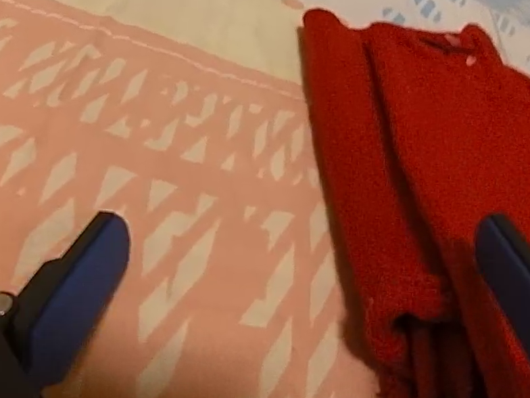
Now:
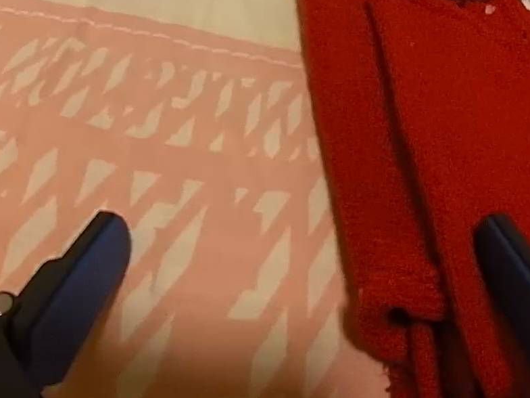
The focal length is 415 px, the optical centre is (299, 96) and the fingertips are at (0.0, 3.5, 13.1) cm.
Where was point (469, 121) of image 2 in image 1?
[452, 164]
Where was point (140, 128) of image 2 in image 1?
[156, 141]
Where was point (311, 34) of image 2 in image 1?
[315, 69]
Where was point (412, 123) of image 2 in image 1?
[409, 158]
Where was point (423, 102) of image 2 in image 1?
[418, 140]
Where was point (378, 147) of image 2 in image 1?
[379, 177]
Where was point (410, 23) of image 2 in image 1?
[405, 68]
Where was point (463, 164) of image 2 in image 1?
[453, 199]
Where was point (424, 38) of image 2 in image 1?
[417, 82]
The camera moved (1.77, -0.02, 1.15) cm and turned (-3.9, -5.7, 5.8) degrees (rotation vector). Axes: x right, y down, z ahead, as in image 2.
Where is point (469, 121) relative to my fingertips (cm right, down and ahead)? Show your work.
Match in image 1: (452, 164)
Lens distortion: small
Corrected for the turn = (452, 164) rotated by (3.9, 5.7, -5.8) degrees = (504, 119)
Shift in x = 504 - 469 = 35 px
Pixels from centre = 504 - 299 = 205 px
Depth = (focal length * move right - pixels from centre * move ahead) / shift = (415 * 1.77 - 205 * 1.15) / 35 = (734.55 - 235.75) / 35 = 498.8 / 35 = 14.3 cm
Right of the camera: about 6.2 cm
Down from the camera: about 0.9 cm
Offset = (right, down, depth) - fingertips = (6.2, 0.9, 14.3) - (0.0, 3.5, 13.1) = (6.2, -2.6, 1.2) cm
Between the fingers? no
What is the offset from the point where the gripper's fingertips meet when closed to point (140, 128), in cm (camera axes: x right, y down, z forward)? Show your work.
Match in image 1: (156, 141)
Lens distortion: small
Corrected for the turn = (156, 141) rotated by (3.9, 5.7, -5.8) degrees = (205, 123)
Shift in x = 205 - 140 = 65 px
Pixels from centre = 205 - 299 = -94 px
Depth = (focal length * move right - pixels from centre * move ahead) / shift = (415 * 1.77 - (-94) * 1.15) / 65 = (734.55 - (-108.1)) / 65 = 842.65 / 65 = 13.0 cm
Right of the camera: about -5.3 cm
Down from the camera: about 1.1 cm
Offset = (right, down, depth) - fingertips = (-5.3, 1.1, 13.0) - (0.0, 3.5, 13.1) = (-5.3, -2.4, -0.1) cm
Between the fingers? no
